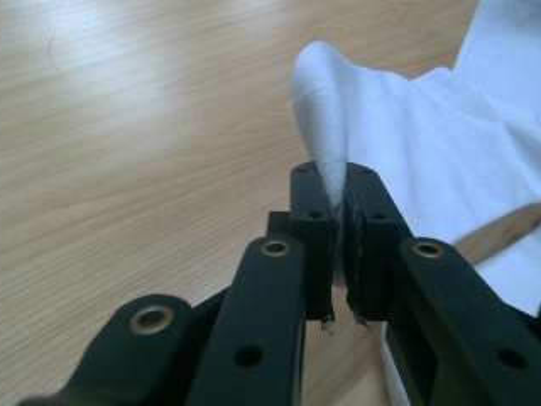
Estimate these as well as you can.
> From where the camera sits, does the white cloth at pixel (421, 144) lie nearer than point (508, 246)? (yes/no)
Yes.
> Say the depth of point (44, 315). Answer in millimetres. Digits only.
156
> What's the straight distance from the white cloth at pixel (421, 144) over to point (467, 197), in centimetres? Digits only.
2.6
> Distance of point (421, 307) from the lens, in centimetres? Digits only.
6.1
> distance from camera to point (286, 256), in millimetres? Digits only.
73
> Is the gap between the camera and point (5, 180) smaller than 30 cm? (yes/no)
Yes.
